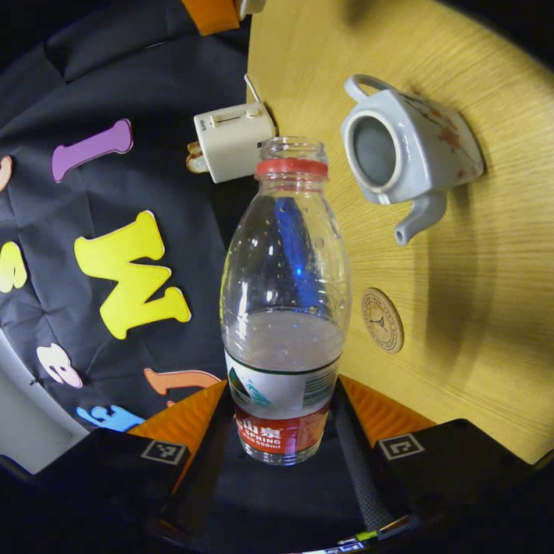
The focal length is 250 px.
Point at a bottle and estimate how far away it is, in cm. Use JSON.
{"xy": [287, 275], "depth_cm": 9.0}
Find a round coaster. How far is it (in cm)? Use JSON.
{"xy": [380, 316], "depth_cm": 29.0}
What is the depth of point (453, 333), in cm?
16.2
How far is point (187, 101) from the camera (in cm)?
52.6
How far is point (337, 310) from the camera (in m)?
0.10
